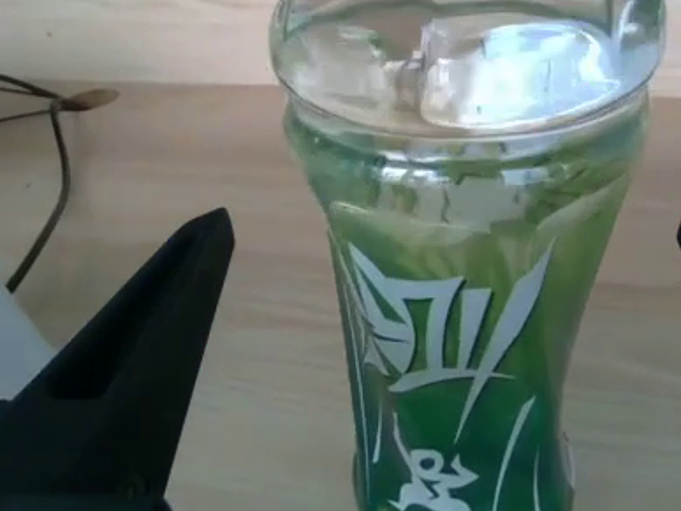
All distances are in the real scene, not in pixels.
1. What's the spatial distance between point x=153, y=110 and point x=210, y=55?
7.7 cm or so.
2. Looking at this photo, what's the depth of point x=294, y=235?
Roughly 32.0 cm from the viewpoint.
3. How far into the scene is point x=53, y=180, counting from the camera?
It's 41.1 cm away.
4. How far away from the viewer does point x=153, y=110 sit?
48.6 cm or so.
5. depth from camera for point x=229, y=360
Estimated at 25.5 cm.
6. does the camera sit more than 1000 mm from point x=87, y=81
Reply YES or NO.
NO
